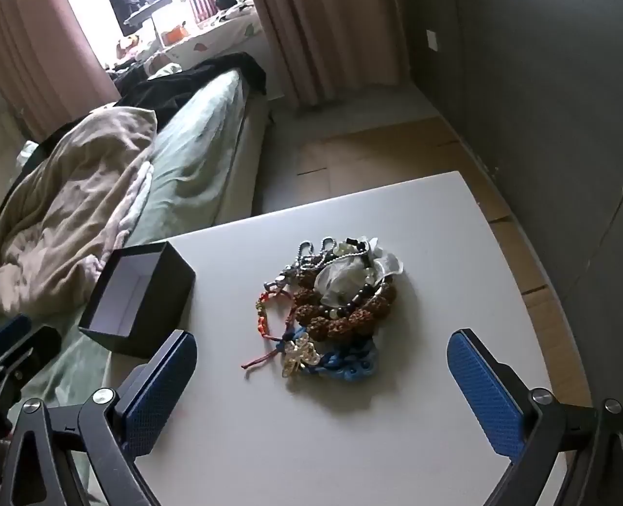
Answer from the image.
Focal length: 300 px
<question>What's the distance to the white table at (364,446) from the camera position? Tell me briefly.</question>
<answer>7.1 in, roughly.</answer>
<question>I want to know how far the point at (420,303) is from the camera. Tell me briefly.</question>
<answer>It's roughly 9.3 in from the lens.</answer>
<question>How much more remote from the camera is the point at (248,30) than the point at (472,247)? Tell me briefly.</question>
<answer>I'd say 38.9 in.</answer>
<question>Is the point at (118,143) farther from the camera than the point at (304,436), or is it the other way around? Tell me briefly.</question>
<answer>The point at (118,143) is the farther one.</answer>
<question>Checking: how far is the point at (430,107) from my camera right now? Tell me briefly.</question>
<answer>Estimated at 48.8 in.</answer>
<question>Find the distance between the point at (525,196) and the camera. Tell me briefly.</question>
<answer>26.2 in, roughly.</answer>
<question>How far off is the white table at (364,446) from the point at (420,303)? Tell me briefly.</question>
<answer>Best guess: 4.9 in.</answer>
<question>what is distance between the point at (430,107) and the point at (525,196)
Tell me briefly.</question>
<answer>Straight line: 31.1 in.</answer>
